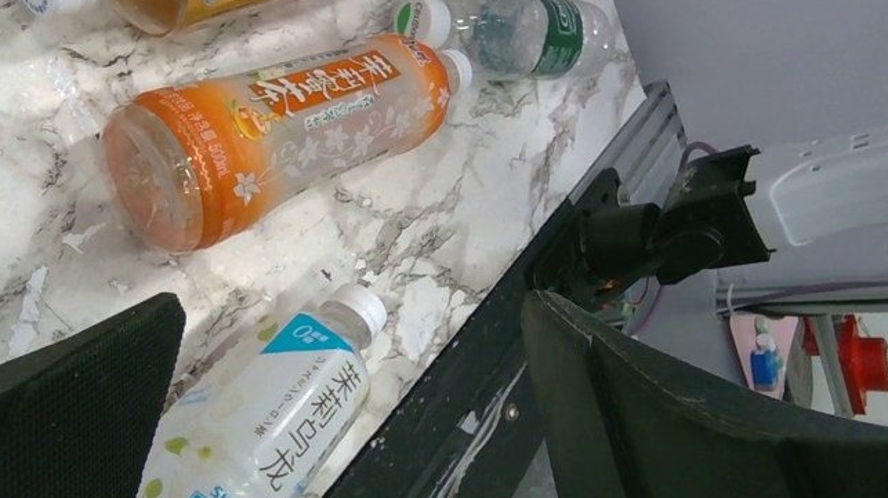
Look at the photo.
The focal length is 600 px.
(1) A scan reads the image's pixels row by row starting from the top. Which does it reach first, the orange bottle @ (221, 145) or the white-label bottle @ (254, 428)?
Solution: The orange bottle.
(2) Would you disagree or agree with calling it a mistake to say the orange bottle @ (221, 145) is left of the gripper from the camera's view?
Solution: Disagree.
(3) Suppose the white-label bottle @ (254, 428) and a cup placed at the exact middle of the image trade positions. Which way does the white-label bottle @ (254, 428) travel, right or left?
Solution: Right.
(4) From the wrist camera's view, which side of the orange bottle @ (221, 145) faces away from the gripper: left or right?
Solution: Left.
